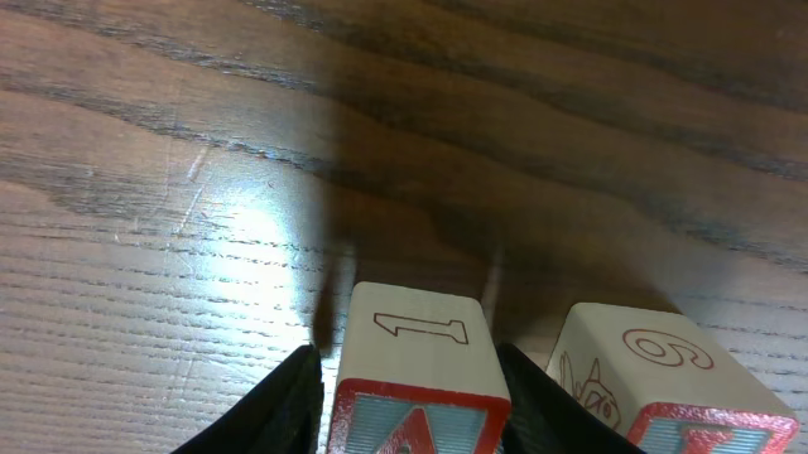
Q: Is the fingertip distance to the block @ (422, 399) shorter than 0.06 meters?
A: Yes
